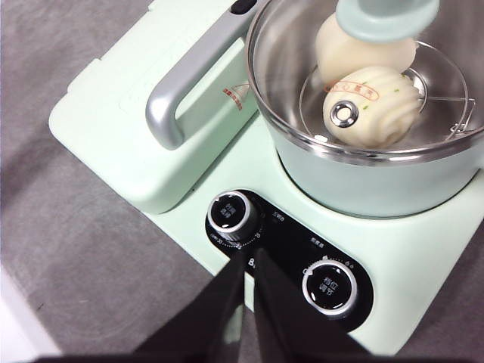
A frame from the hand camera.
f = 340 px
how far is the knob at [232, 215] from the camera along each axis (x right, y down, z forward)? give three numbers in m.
(-0.011, 0.025, 0.241)

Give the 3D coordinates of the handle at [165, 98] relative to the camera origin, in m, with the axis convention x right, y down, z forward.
(-0.058, -0.057, 0.240)

